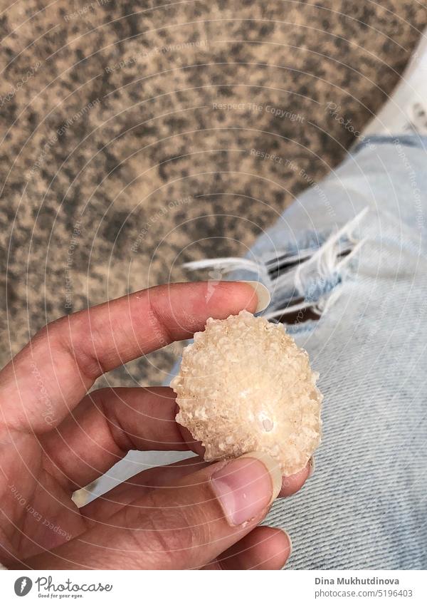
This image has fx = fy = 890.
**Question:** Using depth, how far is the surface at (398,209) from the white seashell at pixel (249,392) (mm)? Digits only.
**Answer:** 100

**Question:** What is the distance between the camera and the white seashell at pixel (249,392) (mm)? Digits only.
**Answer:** 190

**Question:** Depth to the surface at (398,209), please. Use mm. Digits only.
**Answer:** 264

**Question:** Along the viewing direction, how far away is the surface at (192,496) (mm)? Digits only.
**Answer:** 181

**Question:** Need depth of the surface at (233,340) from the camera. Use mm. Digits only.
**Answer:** 193

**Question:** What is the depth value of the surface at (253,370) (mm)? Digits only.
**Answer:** 190

